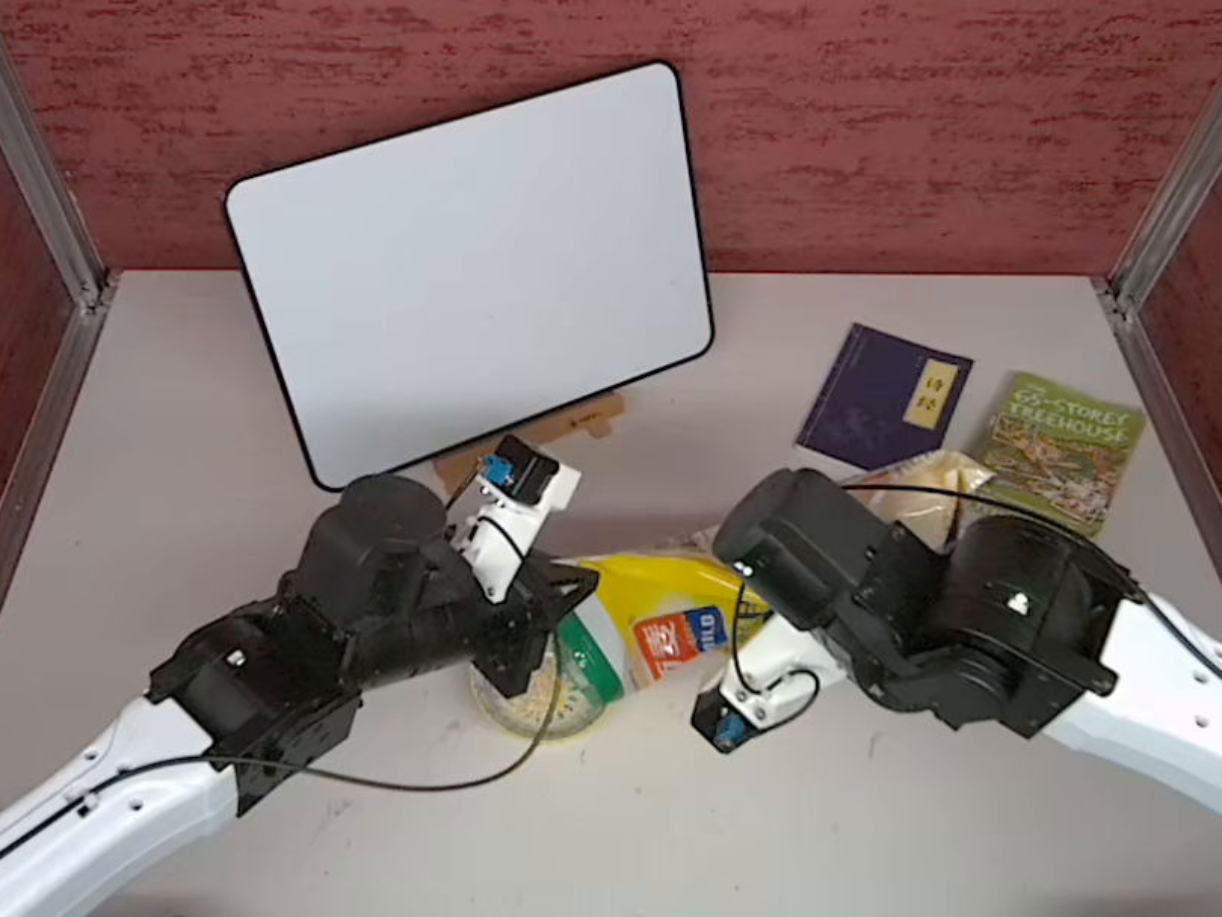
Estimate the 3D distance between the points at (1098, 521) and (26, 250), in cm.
110.5
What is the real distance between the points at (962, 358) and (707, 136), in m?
0.358
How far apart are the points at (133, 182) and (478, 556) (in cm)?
73.4
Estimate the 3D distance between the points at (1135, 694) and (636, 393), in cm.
67.7
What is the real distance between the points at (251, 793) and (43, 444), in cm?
73.1
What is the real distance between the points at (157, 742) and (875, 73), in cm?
87.7
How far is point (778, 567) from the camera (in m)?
0.514
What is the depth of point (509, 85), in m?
1.073
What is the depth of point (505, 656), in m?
0.648
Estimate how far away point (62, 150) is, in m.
1.141
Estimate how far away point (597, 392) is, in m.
1.067
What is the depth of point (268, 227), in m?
0.875
